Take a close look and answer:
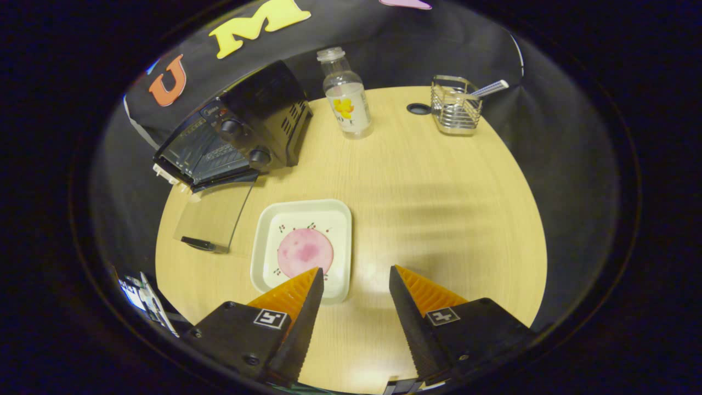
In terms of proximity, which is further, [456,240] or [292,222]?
[292,222]

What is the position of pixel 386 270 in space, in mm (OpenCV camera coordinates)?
(40, 91, 189)

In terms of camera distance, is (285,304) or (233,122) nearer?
(285,304)

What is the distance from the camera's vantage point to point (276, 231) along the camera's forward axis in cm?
25.0

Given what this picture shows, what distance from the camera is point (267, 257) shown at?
0.233 metres

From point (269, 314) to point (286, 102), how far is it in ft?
1.158

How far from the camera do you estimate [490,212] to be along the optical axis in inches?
7.39

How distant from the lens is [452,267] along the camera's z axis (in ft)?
0.559

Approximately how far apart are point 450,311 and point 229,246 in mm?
343

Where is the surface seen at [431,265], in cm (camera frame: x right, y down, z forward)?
(9.2, 8.5, 17.8)

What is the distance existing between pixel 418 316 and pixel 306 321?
0.065m

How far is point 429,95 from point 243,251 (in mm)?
562

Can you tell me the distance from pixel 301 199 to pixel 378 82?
18.60 inches

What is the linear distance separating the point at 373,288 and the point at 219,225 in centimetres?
32.9

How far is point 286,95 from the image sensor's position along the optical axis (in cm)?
26.8

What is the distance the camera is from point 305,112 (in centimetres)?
35.4

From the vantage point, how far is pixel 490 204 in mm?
192

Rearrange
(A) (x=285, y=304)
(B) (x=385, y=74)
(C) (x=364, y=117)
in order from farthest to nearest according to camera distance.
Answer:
(B) (x=385, y=74), (C) (x=364, y=117), (A) (x=285, y=304)

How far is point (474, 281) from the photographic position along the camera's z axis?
0.153 metres

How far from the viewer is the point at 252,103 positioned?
18.4cm

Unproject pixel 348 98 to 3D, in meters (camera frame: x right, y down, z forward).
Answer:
(-0.006, -0.172, 0.221)

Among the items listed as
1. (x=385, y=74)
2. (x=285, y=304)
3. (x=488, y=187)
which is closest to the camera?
(x=285, y=304)

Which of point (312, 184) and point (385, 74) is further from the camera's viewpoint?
point (385, 74)
